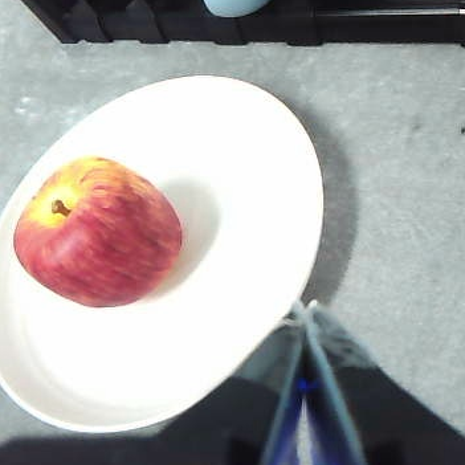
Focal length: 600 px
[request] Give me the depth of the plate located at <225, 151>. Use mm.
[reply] 342 mm
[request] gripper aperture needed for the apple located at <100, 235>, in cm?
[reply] 7.3 cm
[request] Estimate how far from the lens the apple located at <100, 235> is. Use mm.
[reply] 271 mm
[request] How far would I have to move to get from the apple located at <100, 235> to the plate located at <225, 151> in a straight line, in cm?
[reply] 9.6 cm
